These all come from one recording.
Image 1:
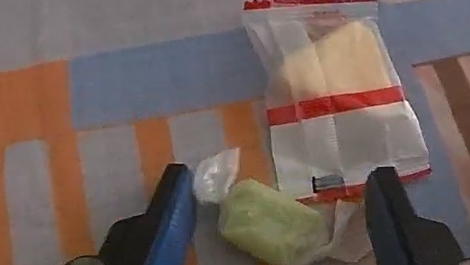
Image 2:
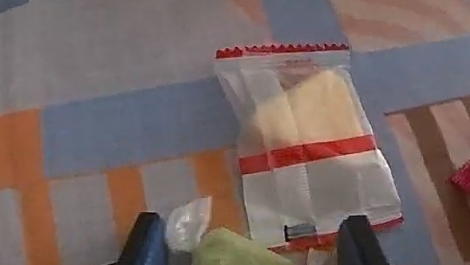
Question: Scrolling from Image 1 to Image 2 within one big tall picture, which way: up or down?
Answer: up

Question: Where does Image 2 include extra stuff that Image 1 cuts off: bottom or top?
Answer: top

